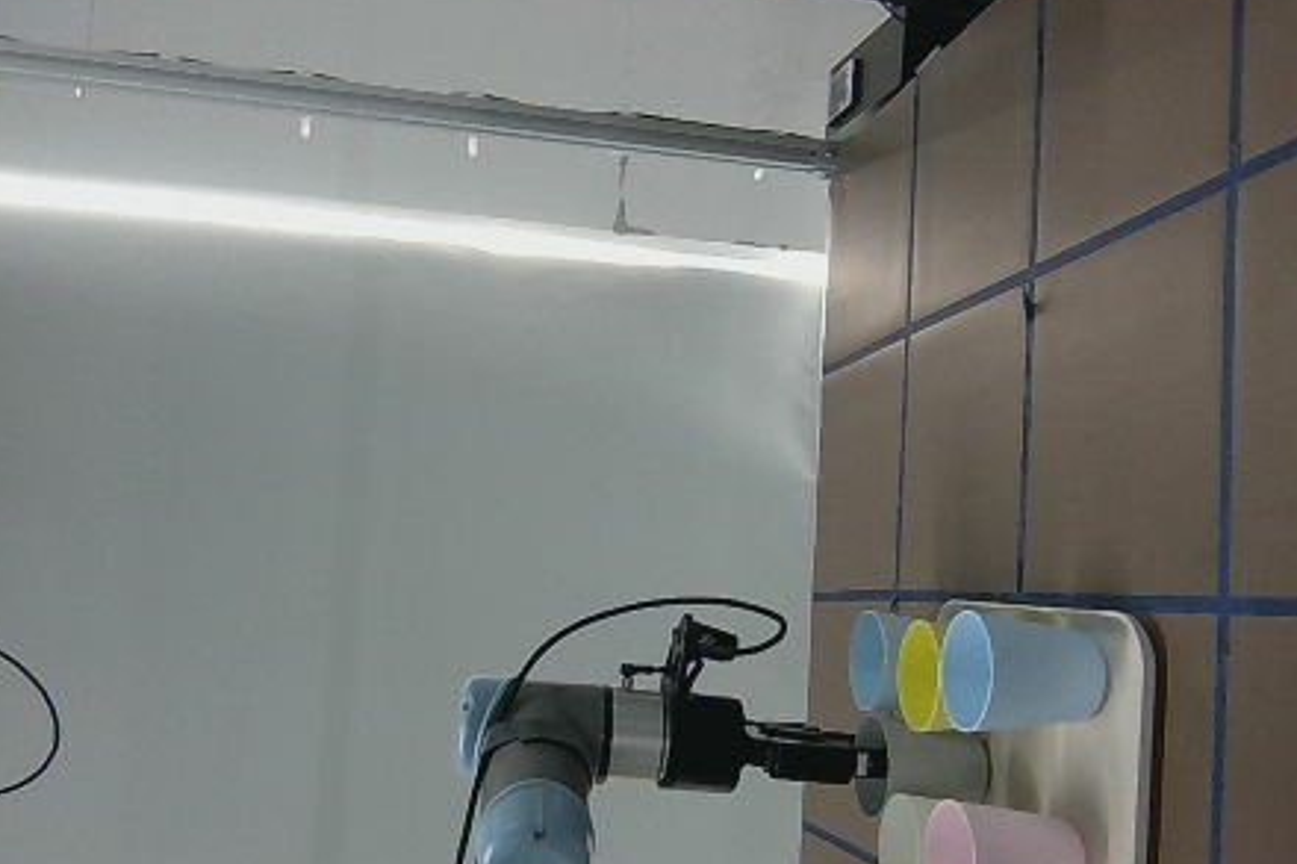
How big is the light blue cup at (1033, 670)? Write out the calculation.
Real size ≈ 10.1 cm
Edge pixels: (941, 670), (1106, 670)
Size in pixels = 1106 - 941 = 165 px
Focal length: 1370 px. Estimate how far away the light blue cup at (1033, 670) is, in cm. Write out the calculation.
Depth = focal length × real size / size in pixels = 1370 × 10.1 / 165 = 83.9 cm
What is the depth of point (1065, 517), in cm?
92.5
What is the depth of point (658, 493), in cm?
264.2
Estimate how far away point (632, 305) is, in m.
2.639
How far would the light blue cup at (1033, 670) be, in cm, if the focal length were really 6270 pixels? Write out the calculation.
Depth = focal length × real size / size in pixels = 6270 × 10.1 / 165 = 383.8 cm
